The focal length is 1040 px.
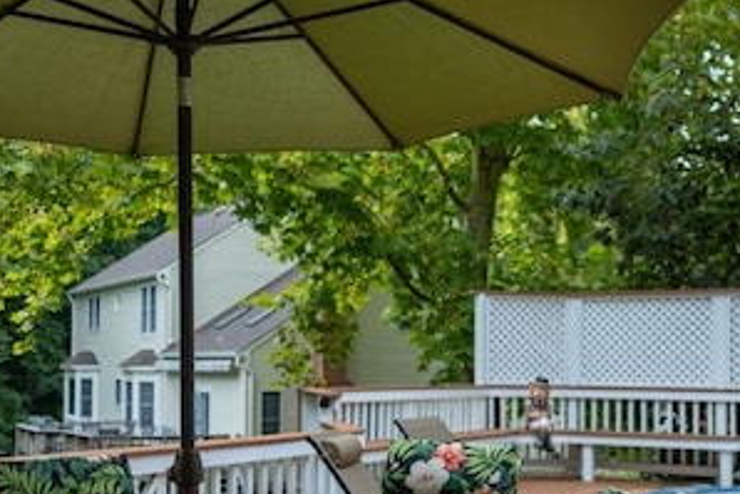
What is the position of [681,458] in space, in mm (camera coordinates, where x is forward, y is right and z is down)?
(10444, 3161, 2144)

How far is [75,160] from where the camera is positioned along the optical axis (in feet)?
38.3

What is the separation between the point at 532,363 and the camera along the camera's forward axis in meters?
10.7

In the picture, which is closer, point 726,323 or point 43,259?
point 726,323

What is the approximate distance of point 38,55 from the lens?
3498 millimetres

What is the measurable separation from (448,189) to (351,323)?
2.78m

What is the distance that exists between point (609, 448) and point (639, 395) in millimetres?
809

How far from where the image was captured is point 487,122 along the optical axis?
3841 millimetres

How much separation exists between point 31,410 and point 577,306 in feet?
75.2

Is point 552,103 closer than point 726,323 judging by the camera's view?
Yes

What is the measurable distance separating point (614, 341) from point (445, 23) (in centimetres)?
785

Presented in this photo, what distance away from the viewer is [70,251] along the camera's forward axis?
1324 centimetres

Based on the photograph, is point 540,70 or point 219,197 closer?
point 540,70

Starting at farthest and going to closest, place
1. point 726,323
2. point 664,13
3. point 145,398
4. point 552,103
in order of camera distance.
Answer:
1. point 145,398
2. point 726,323
3. point 552,103
4. point 664,13

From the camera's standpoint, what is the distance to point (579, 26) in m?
3.12

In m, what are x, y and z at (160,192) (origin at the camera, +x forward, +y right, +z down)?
(12.47, -2.49, -0.64)

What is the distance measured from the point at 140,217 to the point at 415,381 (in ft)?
24.3

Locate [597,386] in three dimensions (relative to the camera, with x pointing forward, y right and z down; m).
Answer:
(10.65, 2.34, 1.44)

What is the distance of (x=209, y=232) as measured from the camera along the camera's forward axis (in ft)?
73.7

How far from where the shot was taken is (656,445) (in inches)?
386

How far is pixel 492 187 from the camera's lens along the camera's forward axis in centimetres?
1262

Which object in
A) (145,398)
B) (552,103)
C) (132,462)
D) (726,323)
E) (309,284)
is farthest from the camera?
(145,398)

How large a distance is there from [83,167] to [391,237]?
3.57 m
